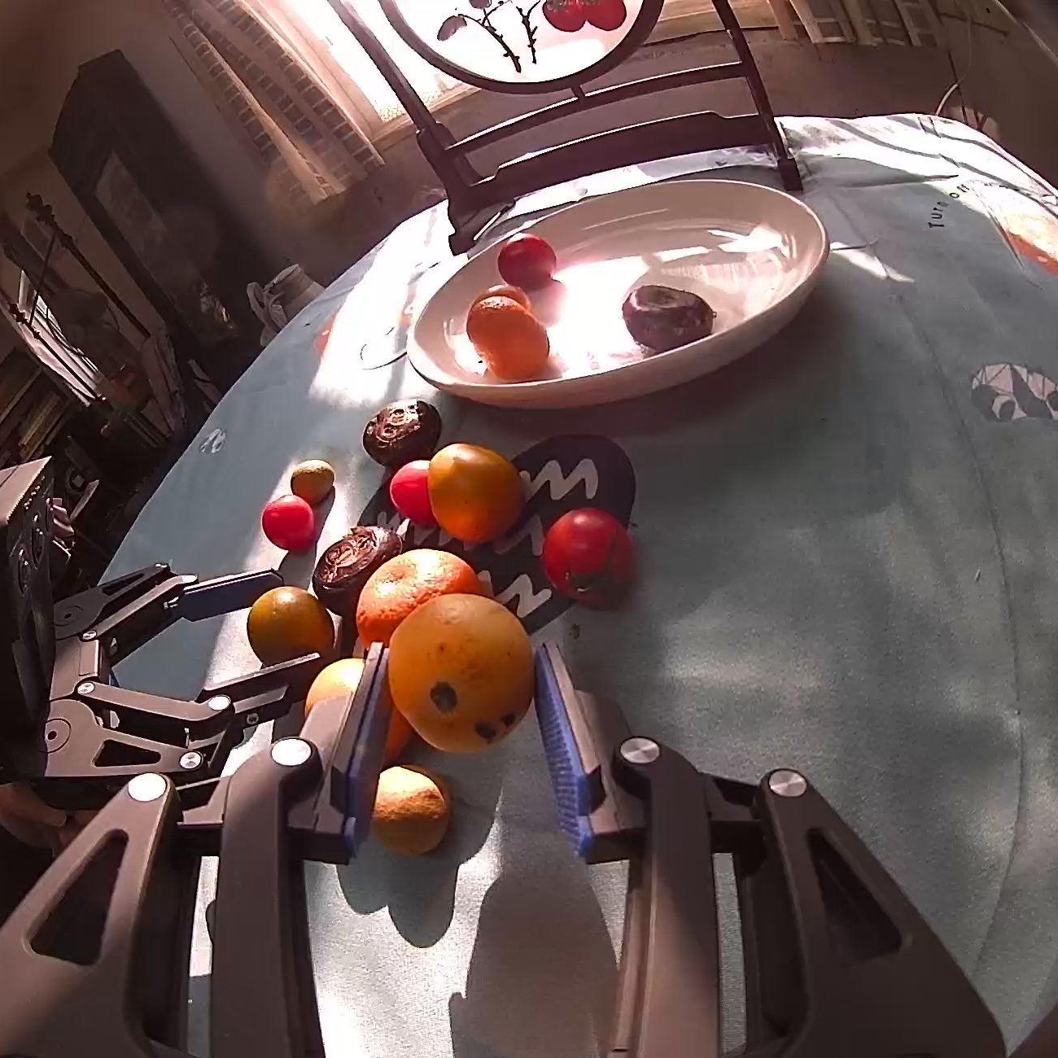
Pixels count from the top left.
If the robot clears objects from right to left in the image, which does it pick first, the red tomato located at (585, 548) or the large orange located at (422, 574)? the red tomato
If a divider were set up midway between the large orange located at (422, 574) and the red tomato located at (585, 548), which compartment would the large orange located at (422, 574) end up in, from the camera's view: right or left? left
